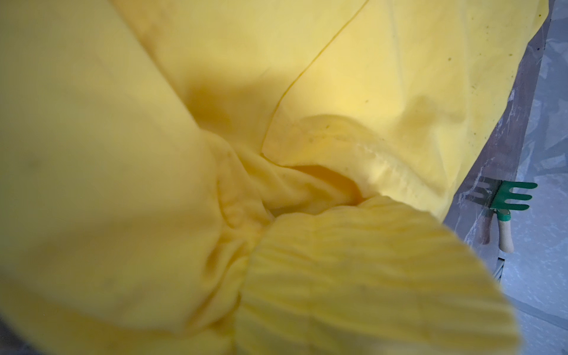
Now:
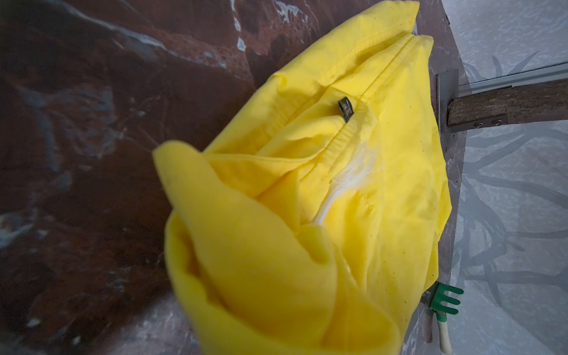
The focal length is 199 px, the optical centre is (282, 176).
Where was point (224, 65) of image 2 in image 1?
out of view
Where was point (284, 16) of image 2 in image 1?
out of view
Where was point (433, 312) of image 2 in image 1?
[493, 213]
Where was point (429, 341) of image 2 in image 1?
[486, 242]
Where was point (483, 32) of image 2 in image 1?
out of view
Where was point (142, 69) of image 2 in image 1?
out of view
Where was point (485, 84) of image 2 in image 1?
out of view
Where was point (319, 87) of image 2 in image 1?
out of view
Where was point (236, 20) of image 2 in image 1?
out of view
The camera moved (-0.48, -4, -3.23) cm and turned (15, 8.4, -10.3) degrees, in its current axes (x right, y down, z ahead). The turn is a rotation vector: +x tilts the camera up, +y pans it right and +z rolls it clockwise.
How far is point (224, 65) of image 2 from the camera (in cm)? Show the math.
Match in image 1: out of view, so can't triangulate
Depth ≈ 10.8 cm
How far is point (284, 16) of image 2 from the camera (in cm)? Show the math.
Match in image 1: out of view, so can't triangulate
Depth ≈ 13.0 cm
